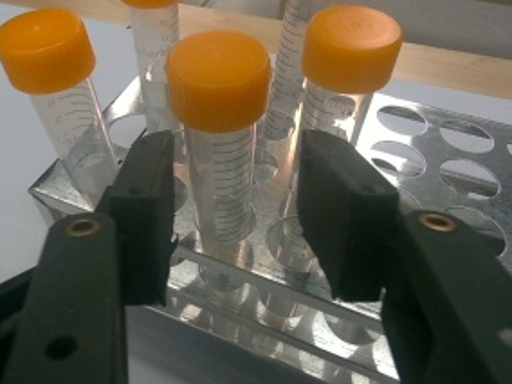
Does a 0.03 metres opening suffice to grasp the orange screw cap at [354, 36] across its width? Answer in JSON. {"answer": true}
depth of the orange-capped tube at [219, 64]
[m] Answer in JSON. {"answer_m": 0.078}
